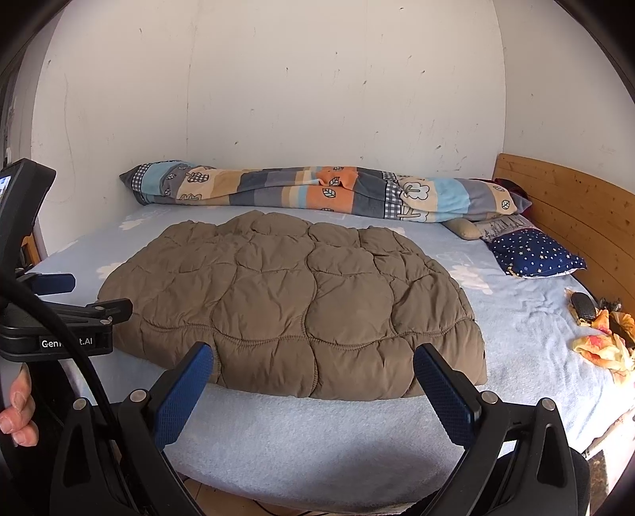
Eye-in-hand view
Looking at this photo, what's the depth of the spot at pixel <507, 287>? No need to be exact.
Roughly 47 cm.
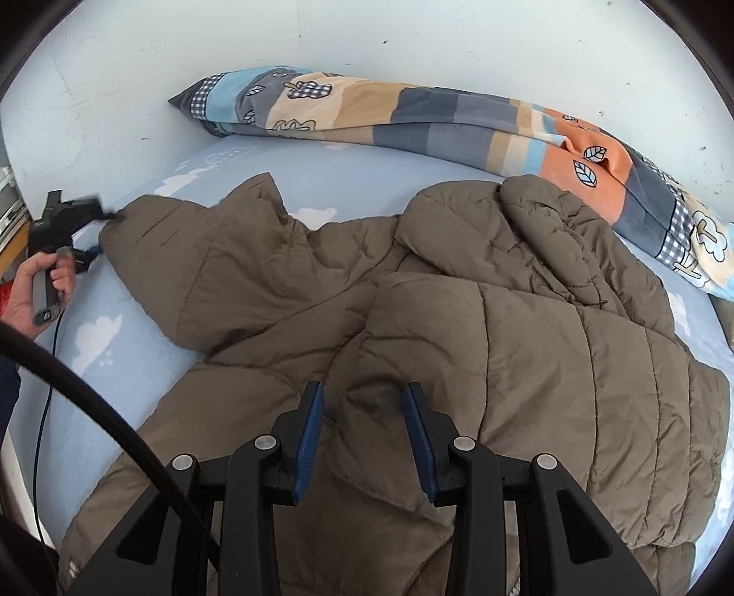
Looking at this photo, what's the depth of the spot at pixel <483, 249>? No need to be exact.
Roughly 20 cm.
